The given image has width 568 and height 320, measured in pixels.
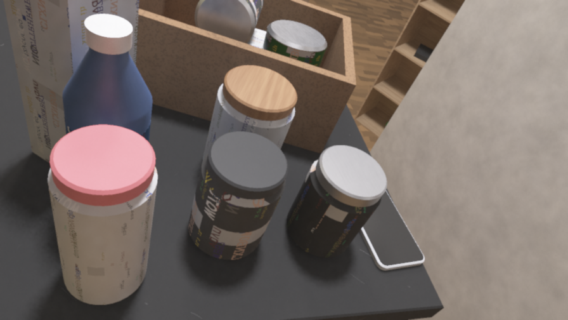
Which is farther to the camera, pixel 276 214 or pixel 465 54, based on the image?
pixel 465 54

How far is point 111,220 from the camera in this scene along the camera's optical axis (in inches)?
9.91

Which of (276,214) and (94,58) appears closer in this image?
(94,58)

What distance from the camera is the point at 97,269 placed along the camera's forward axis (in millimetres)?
289

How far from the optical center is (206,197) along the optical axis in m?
0.35

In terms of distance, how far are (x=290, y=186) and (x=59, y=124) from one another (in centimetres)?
26.3

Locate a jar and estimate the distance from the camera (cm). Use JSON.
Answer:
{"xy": [335, 200], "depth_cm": 37.6}

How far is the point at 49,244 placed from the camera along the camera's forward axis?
0.36 metres

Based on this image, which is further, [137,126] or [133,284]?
[133,284]

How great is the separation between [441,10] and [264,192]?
1883 millimetres

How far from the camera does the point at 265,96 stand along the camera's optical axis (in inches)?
15.76

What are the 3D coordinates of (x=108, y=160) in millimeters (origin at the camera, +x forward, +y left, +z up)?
(253, 113, 0)

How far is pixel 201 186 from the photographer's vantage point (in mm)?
351

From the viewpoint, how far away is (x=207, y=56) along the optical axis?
1.554 feet

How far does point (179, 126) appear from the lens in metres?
0.51

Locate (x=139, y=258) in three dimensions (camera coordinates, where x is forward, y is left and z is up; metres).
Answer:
(0.312, 0.114, -0.078)

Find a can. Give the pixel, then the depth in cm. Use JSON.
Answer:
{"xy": [295, 42], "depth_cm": 50.9}

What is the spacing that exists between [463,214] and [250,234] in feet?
1.86

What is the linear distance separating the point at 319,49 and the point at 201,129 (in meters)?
0.19
